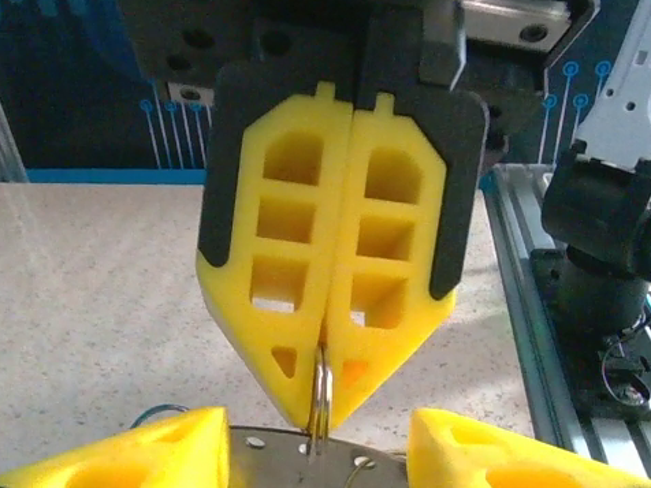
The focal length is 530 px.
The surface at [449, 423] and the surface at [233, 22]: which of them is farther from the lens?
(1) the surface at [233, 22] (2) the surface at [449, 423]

(1)

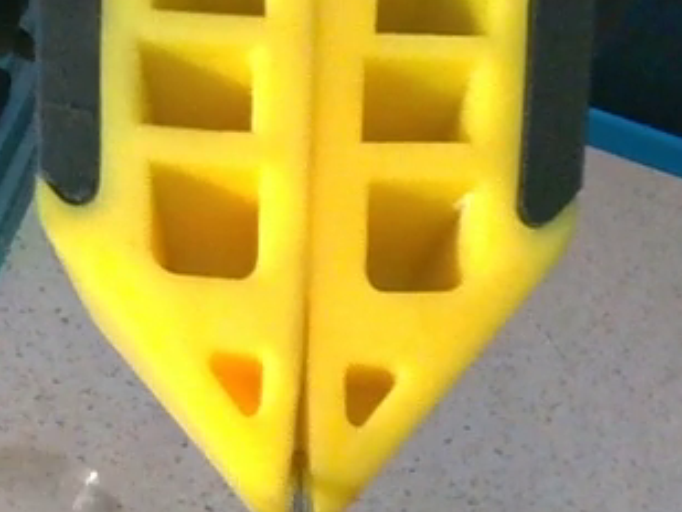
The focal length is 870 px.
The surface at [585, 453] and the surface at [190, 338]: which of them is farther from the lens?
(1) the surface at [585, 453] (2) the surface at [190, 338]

(1)

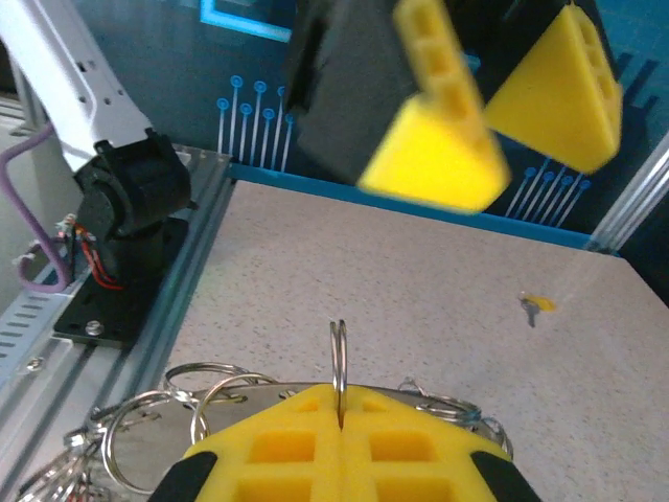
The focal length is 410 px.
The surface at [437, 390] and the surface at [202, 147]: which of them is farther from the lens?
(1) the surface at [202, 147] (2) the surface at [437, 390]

(1)

